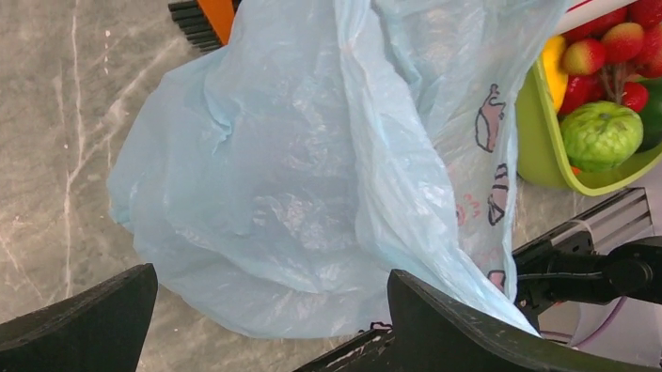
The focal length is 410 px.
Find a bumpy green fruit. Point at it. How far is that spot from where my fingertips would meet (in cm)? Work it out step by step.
Where the fingertips would meet: pixel (270, 275), depth ≈ 14.9 cm
Bumpy green fruit: pixel (602, 134), depth ≈ 40.9 cm
Ahead = object depth − fingertip depth = 40.9 − 14.9 = 26.0 cm
Right of the fingertips ≈ 32.7 cm
Down from the fingertips ≈ -11.3 cm
Distance = √(ahead² + right² + down²) = √(26.0² + 32.7² + (-11.3)²) = 43.3 cm
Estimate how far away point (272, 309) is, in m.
0.28
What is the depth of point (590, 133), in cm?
41.5
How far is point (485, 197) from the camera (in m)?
0.33
